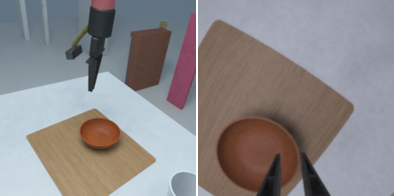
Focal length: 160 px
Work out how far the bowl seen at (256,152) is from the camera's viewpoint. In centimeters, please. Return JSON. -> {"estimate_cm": 24.3}
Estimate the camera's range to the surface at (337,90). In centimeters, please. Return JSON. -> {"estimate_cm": 24.3}
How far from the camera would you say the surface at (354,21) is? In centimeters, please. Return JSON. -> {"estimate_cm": 23.3}
